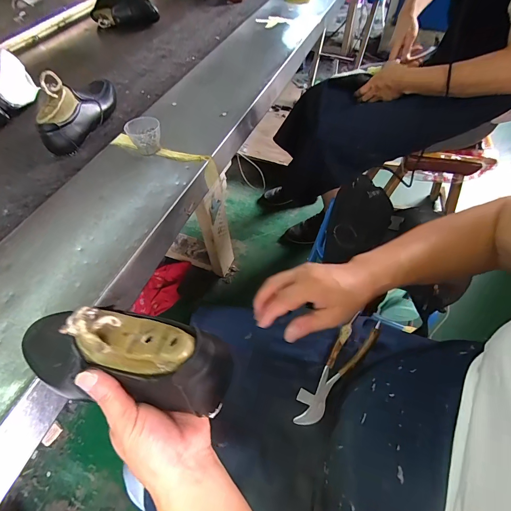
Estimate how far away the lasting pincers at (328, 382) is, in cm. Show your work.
Endpoints: (378, 320), (305, 425)
Physical span: about 19.3 cm
Span in the image = sqrt((378 - 305)^2 + (425 - 320)^2) = 128 px
Focal length: about 300 px
Depth = focal length * physical span / span in the image = 300 * 19.3 / 128 = 45.2 cm
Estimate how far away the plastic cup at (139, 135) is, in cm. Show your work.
Endpoints: (144, 116), (144, 155)
Physical span: about 7.6 cm
Span in the image = 155 - 116 = 39 px
Depth = focal length * physical span / span in the image = 300 * 7.6 / 39 = 58.5 cm
